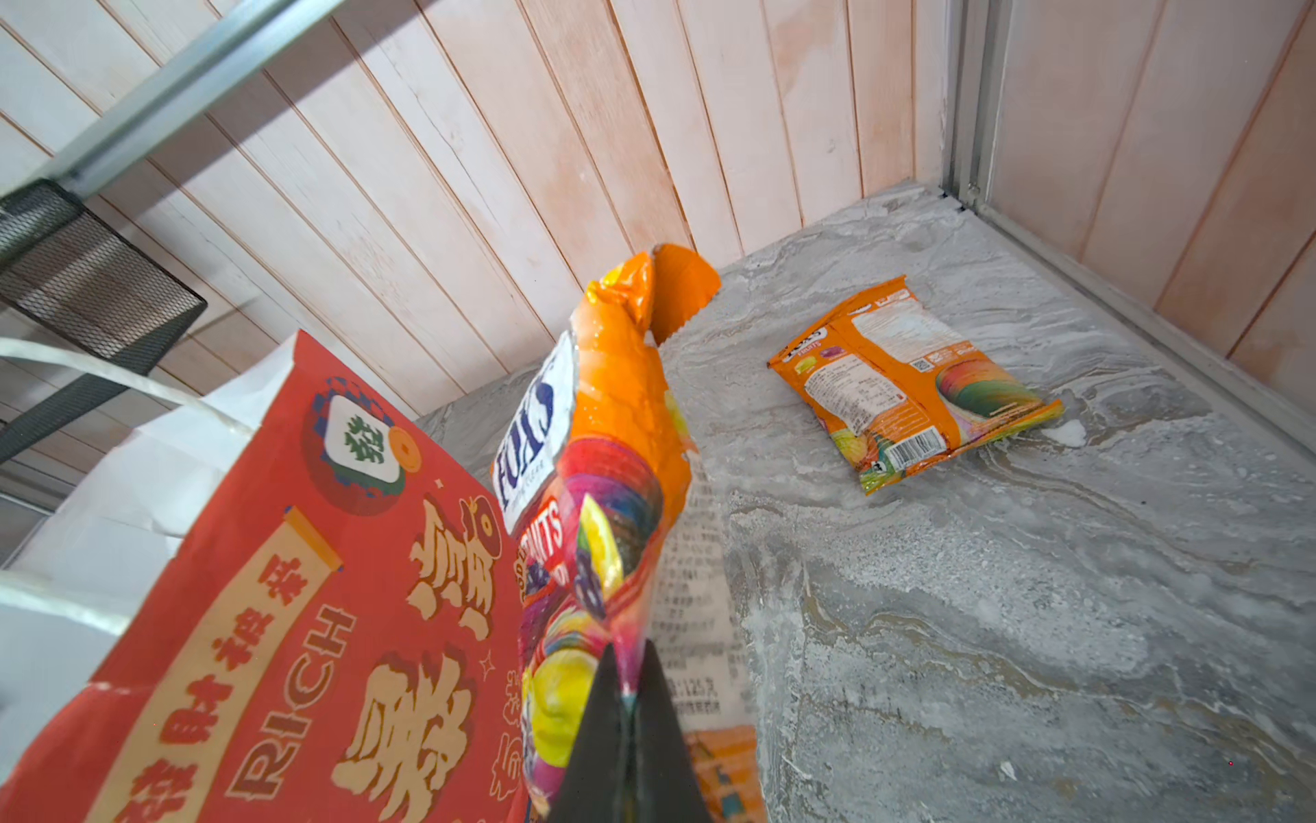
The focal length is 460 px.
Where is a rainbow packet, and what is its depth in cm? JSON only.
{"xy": [911, 398], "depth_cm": 32.1}
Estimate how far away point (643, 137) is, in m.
0.451
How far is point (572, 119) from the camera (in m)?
0.434
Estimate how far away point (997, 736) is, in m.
0.235
